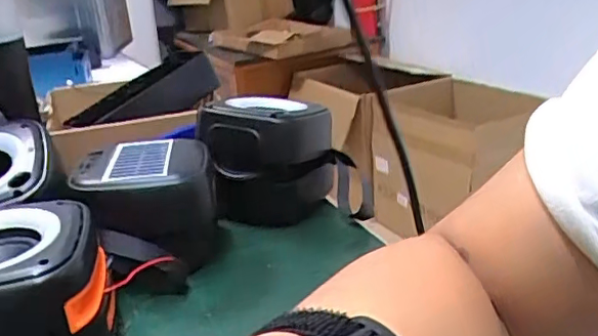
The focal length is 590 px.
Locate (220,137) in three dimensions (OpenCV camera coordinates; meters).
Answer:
(-0.067, -0.026, 0.502)

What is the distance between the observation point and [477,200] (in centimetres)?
28.3

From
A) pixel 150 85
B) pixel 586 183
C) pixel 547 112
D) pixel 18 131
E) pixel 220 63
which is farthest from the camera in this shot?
pixel 220 63

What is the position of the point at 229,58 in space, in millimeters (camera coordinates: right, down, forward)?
(-326, -514, 2763)

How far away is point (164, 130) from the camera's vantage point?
2.065ft

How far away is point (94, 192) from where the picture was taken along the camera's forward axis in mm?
408

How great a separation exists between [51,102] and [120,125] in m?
0.199

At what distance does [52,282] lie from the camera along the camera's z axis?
0.308m

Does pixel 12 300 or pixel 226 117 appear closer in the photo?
pixel 12 300

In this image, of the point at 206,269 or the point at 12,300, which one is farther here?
the point at 206,269

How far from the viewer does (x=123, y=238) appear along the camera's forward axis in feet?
1.330

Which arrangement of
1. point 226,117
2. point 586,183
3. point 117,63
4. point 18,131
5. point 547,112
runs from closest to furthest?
point 586,183
point 547,112
point 18,131
point 226,117
point 117,63

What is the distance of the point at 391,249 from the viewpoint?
0.942 feet

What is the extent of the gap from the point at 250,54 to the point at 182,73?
2170 mm

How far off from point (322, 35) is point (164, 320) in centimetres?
257.6

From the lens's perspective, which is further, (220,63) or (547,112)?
(220,63)

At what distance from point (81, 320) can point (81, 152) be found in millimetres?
320

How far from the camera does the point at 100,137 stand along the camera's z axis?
23.92 inches

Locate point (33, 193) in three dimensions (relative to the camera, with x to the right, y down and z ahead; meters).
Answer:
(-0.179, 0.017, 0.396)

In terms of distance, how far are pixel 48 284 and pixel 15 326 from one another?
2.7cm

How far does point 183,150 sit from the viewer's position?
0.479 metres

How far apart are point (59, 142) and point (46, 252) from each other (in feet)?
0.983

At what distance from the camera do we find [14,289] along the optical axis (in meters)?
0.300
